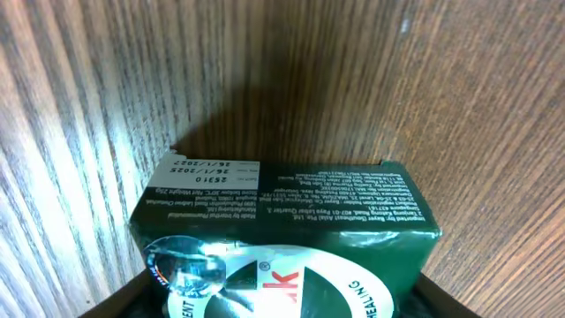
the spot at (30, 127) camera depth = 7.0 cm.
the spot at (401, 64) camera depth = 6.2 cm.
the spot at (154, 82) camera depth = 6.4 cm.
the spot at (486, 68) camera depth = 6.3 cm.
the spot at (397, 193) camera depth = 6.7 cm.
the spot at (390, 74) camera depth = 6.3 cm.
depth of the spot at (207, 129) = 7.1 cm.
